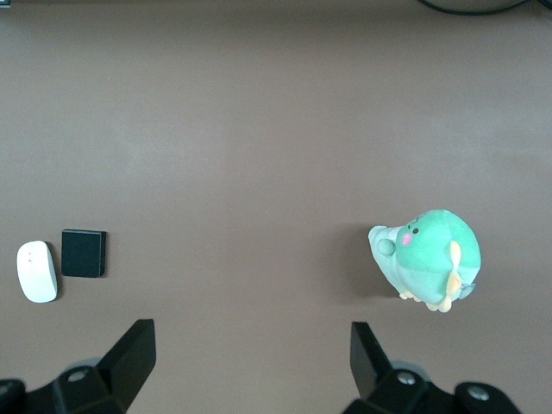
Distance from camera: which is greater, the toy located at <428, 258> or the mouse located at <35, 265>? That's the mouse.
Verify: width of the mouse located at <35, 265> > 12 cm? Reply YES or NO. NO
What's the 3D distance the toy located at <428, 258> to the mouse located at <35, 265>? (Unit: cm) That's roughly 64.5 cm.
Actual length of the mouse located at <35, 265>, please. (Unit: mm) close to 114 mm
